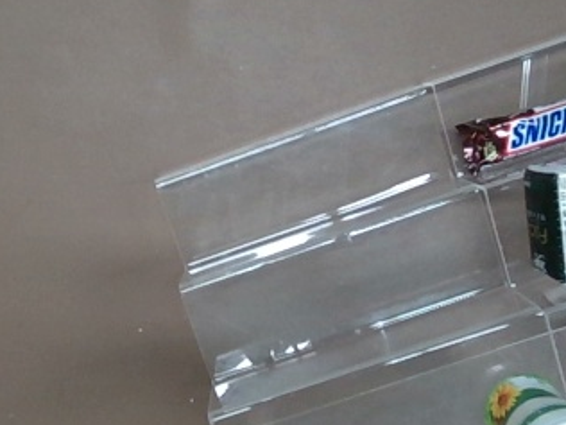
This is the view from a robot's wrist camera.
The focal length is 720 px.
- Would you say the surface at <353, 264> or the surface at <475, 350> is farther from the camera?
= surface at <353, 264>
- Can you tell how far the surface at <287, 386> is from the camera? [inches]
= 21.3
- Depth to the surface at <156, 86>, please. [inches]
= 22.7
- I need to know if the surface at <407, 38> is closer than 12 in to the camera.
= no
- Camera-to-surface at <68, 354> range? [inches]
= 23.7
- Checking: how far is the surface at <265, 135> from my camera right now? [inches]
= 22.9
- Give an estimate of the distance between the surface at <265, 135> and the surface at <156, 86>. [inches]
= 3.8
